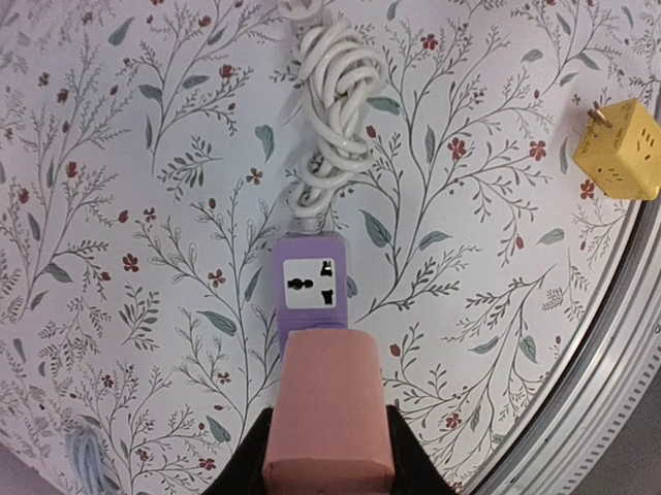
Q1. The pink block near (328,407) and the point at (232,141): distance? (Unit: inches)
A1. approximately 8.8 in

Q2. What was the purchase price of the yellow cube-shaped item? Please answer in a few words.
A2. The photo cannot show that.

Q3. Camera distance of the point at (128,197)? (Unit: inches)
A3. approximately 10.1 in

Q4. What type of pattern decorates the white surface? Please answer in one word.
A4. Floral

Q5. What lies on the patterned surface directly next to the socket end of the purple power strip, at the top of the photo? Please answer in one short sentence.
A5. A bundled white cord lies next to the power strip.

